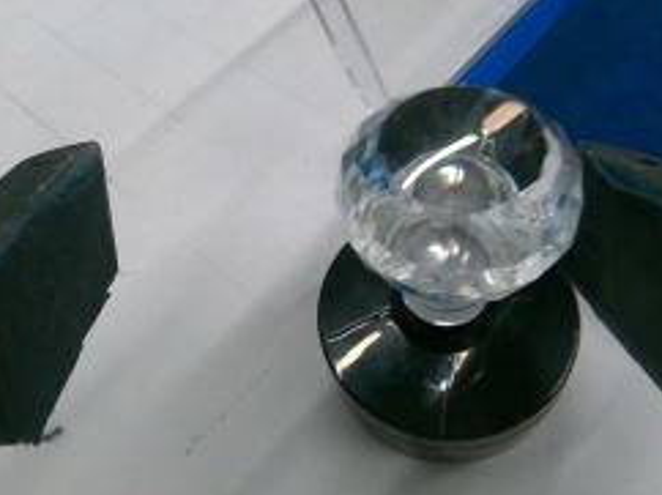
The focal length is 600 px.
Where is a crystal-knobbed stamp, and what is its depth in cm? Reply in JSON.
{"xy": [452, 299], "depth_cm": 8.7}
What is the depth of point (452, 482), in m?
0.124
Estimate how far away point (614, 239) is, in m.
0.091
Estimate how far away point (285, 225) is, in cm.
16.6
